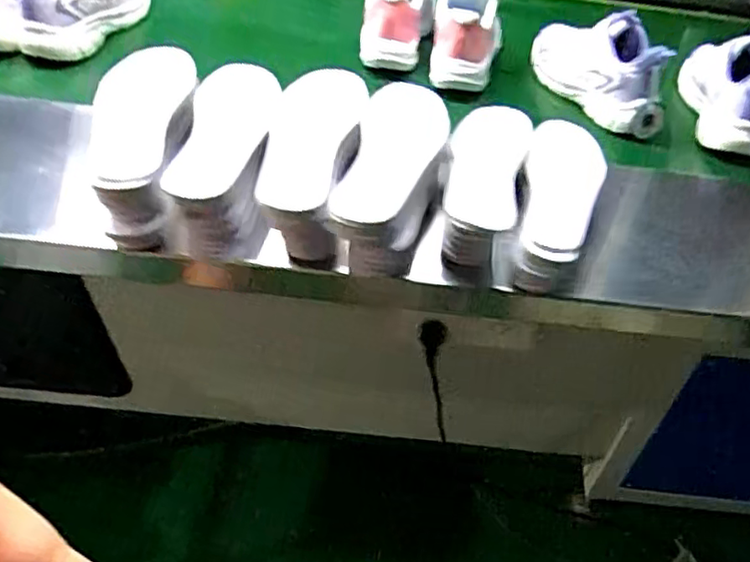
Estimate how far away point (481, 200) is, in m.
0.599
